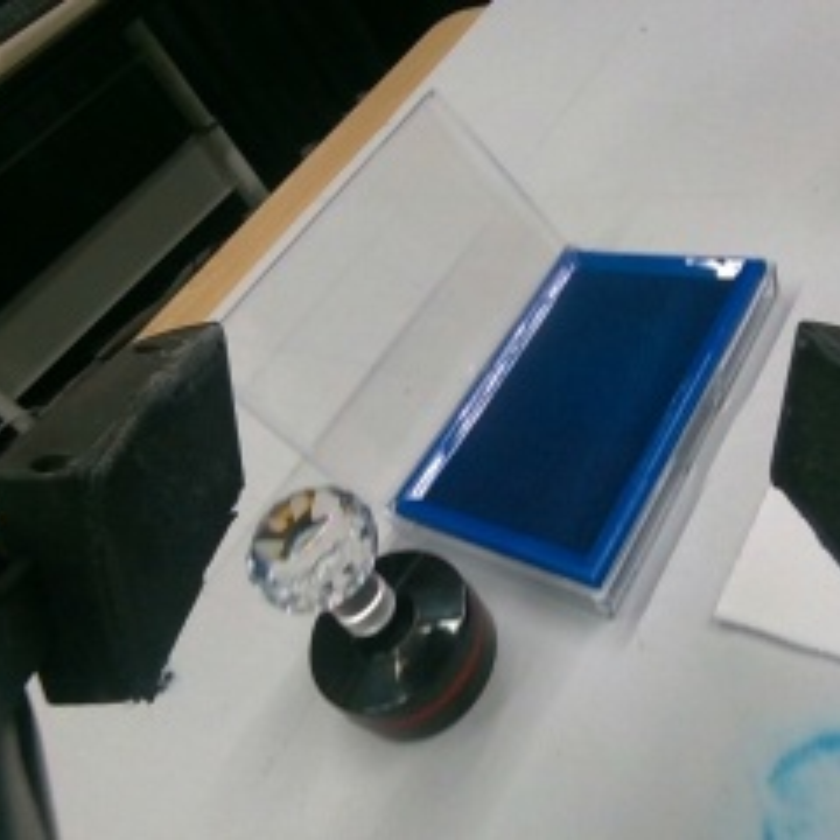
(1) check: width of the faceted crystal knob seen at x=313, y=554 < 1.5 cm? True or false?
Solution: false
